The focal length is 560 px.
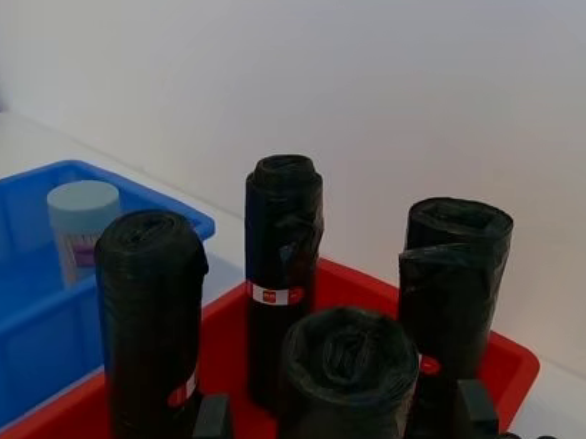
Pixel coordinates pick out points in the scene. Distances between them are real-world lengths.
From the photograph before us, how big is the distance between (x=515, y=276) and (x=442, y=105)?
5.33 inches

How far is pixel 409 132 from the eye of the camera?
415 mm

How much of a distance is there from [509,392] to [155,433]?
0.177 meters

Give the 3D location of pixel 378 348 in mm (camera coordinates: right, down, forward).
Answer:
(26, 39, 171)

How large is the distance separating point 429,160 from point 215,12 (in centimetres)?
23.3

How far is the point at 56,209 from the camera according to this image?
1.321 ft

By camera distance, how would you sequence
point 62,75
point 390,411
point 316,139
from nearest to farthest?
point 390,411, point 316,139, point 62,75

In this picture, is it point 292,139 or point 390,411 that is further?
point 292,139

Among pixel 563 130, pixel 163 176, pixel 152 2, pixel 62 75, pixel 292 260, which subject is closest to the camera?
pixel 292 260

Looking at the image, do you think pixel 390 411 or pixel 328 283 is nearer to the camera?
pixel 390 411

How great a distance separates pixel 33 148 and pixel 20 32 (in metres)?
0.145

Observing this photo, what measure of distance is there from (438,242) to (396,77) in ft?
0.667

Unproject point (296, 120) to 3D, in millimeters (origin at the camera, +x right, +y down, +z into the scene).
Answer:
(4, -84, 482)

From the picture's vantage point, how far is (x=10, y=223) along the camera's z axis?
1.533 ft

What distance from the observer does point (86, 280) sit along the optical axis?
0.351 meters

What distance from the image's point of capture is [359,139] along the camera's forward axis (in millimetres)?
446

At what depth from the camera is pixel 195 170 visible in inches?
23.38

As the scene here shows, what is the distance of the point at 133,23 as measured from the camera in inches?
22.50

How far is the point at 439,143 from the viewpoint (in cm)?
40.2

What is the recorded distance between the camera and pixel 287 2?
444mm

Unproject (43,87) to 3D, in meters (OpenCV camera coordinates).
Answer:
(-0.311, -0.165, 0.726)

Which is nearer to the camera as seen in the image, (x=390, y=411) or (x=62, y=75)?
(x=390, y=411)

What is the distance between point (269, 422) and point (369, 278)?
0.111m
